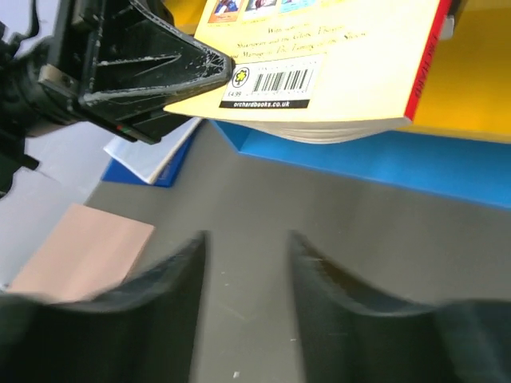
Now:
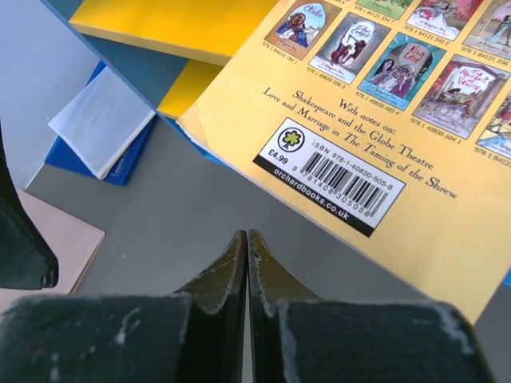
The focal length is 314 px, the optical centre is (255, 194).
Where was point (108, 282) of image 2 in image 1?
hidden
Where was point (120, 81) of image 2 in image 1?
hidden
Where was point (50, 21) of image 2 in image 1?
hidden
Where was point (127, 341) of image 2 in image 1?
on the gripper
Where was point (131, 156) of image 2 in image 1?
[175, 162]
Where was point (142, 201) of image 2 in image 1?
[186, 196]
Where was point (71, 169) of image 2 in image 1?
[124, 181]
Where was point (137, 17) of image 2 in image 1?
[192, 15]
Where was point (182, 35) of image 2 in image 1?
hidden
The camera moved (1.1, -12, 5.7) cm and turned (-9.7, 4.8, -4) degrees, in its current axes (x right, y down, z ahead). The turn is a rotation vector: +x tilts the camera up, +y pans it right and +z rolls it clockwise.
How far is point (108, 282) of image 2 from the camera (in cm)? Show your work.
In image 1: hidden, so can't triangulate
Depth by eye: about 49.3 cm
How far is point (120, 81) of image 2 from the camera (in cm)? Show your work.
In image 1: hidden, so can't triangulate
Depth by eye: about 64.7 cm
